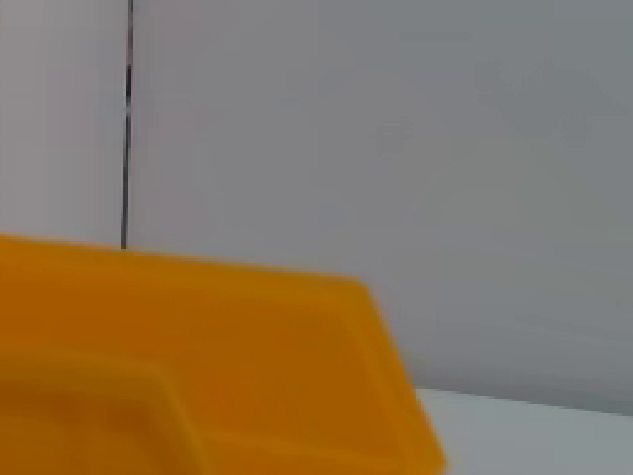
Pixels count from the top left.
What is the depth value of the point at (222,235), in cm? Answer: 87.9 centimeters
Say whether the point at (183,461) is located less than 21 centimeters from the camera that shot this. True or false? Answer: false
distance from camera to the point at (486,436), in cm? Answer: 74.5 centimeters
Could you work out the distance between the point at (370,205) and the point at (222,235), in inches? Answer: 3.6 inches
